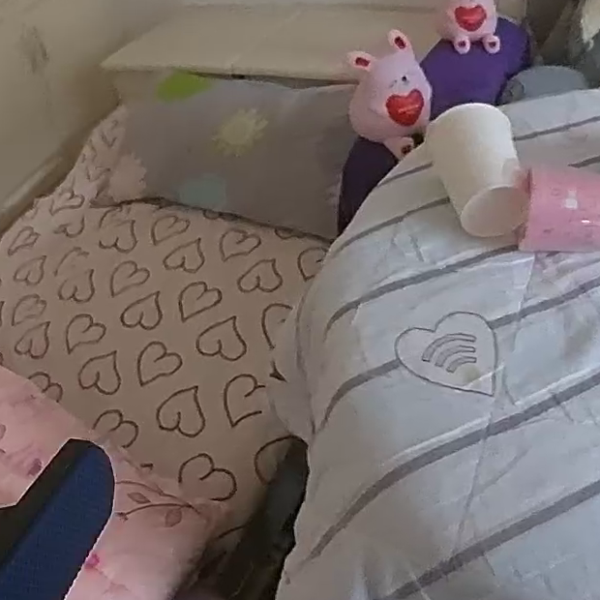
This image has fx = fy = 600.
**Question:** With respect to the white paper cup at (x=478, y=170), is the pink cup at (x=575, y=210) on the right or the left as seen in the photo?
**Answer:** right

**Question:** Someone wants to drag the pink cup at (x=575, y=210) to the striped white cover at (x=457, y=559). Do they drag it right or left in the picture?
**Answer:** left

**Question:** Is the measured width of the white paper cup at (x=478, y=170) above 9 centimetres?
**Answer:** no

**Question:** In image coordinates, must the striped white cover at (x=457, y=559) move up or down to reach the white paper cup at (x=478, y=170)?
**Answer:** up

**Question:** Assuming the pink cup at (x=575, y=210) stays put, should the striped white cover at (x=457, y=559) be carried down or up in the picture to reach it?
**Answer:** up

**Question:** With the camera as the reference point, is the striped white cover at (x=457, y=559) farther or closer than the white paper cup at (x=478, y=170)?
**Answer:** closer

